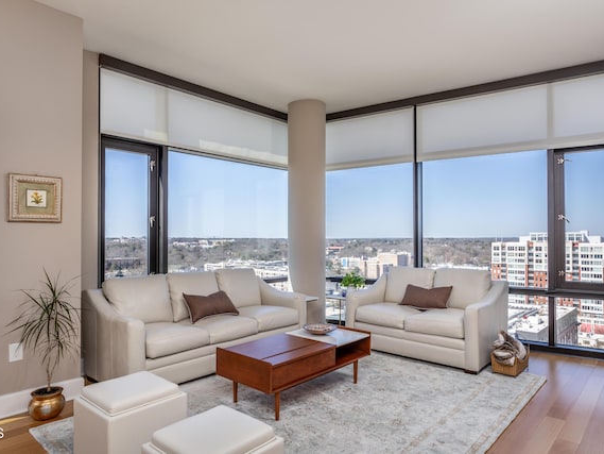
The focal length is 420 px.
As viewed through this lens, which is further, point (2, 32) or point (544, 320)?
point (544, 320)

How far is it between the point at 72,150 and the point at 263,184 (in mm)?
2907

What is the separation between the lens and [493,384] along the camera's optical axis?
11.9 feet

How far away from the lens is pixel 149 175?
4755 mm

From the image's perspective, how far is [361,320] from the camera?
187 inches

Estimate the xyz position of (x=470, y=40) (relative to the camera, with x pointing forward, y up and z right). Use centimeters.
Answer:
(393, 174, 158)

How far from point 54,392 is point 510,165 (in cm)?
505

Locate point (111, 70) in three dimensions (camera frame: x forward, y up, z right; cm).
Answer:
(434, 159, -193)

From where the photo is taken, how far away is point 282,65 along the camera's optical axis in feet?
15.0

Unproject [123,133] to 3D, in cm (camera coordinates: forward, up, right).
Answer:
(440, 96, -184)

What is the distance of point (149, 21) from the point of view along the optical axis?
365 centimetres

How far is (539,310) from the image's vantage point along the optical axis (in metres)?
4.73

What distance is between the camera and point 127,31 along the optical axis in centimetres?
381

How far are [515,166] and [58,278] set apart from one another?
15.9 feet

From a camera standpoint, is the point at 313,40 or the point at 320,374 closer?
the point at 320,374

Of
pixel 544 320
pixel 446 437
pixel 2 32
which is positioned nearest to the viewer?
pixel 446 437

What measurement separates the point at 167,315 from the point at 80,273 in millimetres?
908

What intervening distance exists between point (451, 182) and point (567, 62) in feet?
5.75

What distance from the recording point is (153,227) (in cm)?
476

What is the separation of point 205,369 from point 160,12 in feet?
10.0

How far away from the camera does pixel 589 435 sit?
2.71 meters

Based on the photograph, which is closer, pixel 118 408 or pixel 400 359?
pixel 118 408

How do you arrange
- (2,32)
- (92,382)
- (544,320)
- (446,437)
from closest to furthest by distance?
(446,437) → (2,32) → (92,382) → (544,320)
